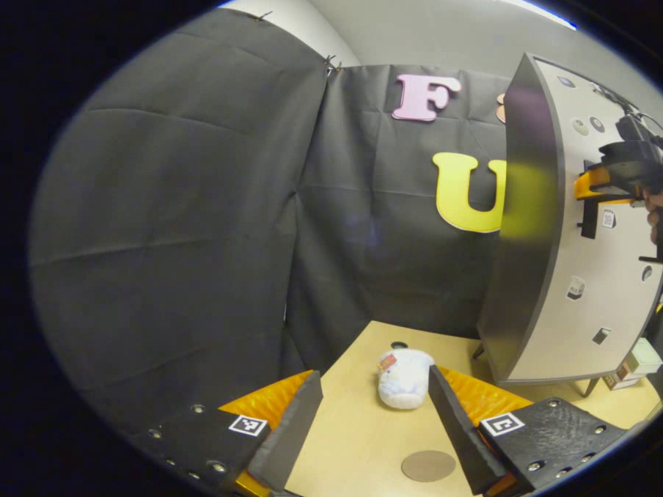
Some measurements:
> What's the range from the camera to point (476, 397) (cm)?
8.4 cm
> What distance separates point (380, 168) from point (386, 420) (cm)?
107.2 cm
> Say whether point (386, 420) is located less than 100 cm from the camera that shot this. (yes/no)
yes
